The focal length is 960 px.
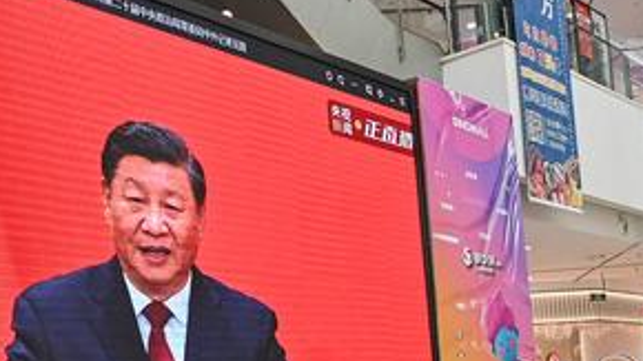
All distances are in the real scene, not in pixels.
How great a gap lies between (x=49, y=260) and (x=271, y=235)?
4.98ft

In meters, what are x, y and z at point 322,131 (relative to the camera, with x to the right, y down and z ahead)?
(0.00, -0.30, 6.10)

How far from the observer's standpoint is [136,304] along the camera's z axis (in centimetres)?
471

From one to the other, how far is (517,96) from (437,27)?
107 centimetres

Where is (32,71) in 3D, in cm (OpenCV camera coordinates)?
(-135, -50, 448)

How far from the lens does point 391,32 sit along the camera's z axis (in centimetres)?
830

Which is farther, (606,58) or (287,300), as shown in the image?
(606,58)

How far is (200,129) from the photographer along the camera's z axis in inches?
206

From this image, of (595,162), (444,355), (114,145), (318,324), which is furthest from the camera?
(595,162)

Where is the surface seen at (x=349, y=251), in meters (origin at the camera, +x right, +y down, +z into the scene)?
(0.17, 0.45, 6.07)

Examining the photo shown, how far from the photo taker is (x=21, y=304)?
4.18 m

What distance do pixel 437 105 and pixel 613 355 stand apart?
554 inches

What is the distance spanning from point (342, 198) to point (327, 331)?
2.91ft

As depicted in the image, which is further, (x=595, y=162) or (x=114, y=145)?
(x=595, y=162)

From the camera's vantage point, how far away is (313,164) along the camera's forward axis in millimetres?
5949

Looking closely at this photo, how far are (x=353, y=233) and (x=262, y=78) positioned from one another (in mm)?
1162

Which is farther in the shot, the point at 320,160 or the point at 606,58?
the point at 606,58

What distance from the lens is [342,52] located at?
743cm

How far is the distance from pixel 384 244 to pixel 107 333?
7.78 ft

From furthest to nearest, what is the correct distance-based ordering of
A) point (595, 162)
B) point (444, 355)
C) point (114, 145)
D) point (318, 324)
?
point (595, 162), point (444, 355), point (318, 324), point (114, 145)

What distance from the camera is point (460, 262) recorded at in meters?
7.08

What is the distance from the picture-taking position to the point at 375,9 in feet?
26.5

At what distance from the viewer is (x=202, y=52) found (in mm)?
5379
